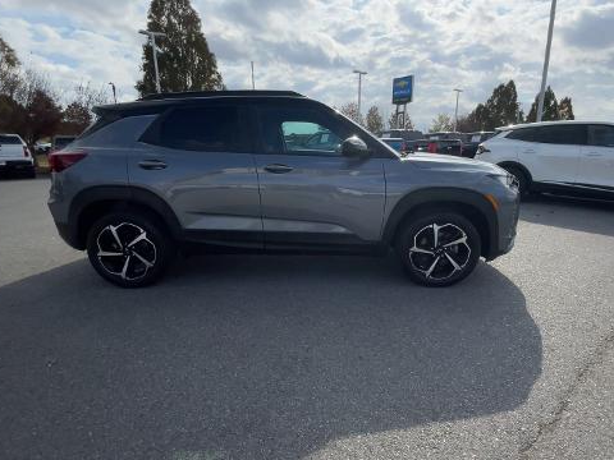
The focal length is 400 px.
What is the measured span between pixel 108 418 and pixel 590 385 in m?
2.81

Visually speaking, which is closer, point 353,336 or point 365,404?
point 365,404

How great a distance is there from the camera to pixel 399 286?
3924mm

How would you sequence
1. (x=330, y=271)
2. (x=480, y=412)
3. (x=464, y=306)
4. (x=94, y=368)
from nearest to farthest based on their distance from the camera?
1. (x=480, y=412)
2. (x=94, y=368)
3. (x=464, y=306)
4. (x=330, y=271)

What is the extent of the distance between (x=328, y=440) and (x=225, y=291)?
2146 mm

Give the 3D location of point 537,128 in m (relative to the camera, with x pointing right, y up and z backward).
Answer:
(4.84, 2.13, -8.17)

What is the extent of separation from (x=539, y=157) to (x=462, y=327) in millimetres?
6404

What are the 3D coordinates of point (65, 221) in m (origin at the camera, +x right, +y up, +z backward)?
(-2.33, 0.08, -4.05)

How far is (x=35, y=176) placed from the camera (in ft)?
57.3

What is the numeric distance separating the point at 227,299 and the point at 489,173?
276 cm

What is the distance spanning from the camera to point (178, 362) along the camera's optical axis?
2.77 metres

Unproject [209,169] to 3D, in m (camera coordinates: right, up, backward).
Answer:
(-0.90, 0.56, -3.77)

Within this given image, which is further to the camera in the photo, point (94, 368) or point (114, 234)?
point (114, 234)

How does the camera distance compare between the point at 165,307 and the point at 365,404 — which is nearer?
the point at 365,404

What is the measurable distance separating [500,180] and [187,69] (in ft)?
106

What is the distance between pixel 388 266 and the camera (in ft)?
14.9

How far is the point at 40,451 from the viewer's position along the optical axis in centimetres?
203

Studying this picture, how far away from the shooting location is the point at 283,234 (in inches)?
152

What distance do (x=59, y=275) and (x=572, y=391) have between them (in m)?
4.85

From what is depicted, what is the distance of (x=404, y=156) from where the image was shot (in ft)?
12.8

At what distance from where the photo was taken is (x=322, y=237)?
12.6 ft

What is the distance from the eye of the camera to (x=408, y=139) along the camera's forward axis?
2394cm

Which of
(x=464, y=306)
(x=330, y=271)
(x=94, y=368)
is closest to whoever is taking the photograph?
(x=94, y=368)
